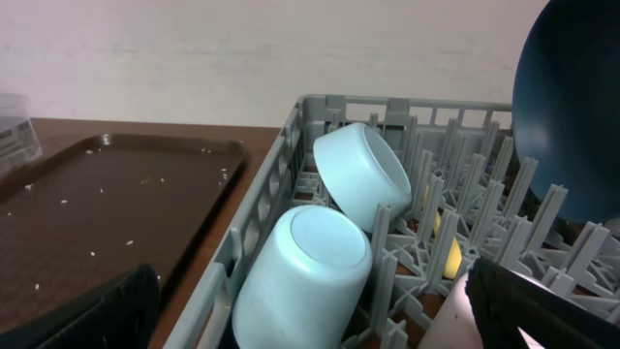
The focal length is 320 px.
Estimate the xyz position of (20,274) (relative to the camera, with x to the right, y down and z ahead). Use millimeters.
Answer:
(-279, 99, 304)

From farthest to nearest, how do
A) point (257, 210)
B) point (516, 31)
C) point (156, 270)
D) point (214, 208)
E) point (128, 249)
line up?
1. point (516, 31)
2. point (214, 208)
3. point (128, 249)
4. point (156, 270)
5. point (257, 210)

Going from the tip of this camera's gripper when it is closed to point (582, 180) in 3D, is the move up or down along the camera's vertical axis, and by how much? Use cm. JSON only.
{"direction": "up", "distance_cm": 2.7}

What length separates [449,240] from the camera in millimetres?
260

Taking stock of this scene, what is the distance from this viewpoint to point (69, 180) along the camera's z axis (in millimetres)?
452

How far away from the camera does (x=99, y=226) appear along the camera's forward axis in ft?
1.203

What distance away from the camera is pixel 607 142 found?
31.0 cm

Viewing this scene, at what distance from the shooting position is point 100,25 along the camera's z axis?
56.5cm

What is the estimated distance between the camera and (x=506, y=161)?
38.5cm

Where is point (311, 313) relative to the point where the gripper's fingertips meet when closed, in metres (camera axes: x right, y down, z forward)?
(0.003, 0.037, 0.066)

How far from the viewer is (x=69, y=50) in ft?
1.951

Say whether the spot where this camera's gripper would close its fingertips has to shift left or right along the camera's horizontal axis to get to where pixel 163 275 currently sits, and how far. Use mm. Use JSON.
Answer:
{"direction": "left", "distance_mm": 140}

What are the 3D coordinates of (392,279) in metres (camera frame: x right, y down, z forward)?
(0.059, 0.074, 0.217)

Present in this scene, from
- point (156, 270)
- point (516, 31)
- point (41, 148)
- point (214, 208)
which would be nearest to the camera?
point (156, 270)

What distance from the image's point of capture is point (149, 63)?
23.24 inches

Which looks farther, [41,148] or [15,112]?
[41,148]

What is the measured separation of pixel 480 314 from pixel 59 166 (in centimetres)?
59.6

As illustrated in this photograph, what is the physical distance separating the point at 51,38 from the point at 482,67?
788mm

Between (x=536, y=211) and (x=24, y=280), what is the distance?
1.744 ft

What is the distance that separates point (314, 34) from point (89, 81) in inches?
18.06

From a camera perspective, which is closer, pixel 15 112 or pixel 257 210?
pixel 257 210

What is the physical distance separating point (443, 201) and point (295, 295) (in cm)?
28.5

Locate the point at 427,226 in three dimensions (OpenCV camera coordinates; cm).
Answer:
(12.2, 5.4, 31.8)

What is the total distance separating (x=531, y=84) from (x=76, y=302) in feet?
1.384

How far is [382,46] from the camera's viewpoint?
0.536 meters

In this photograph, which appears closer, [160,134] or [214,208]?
[214,208]

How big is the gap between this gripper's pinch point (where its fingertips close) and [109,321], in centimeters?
5.1
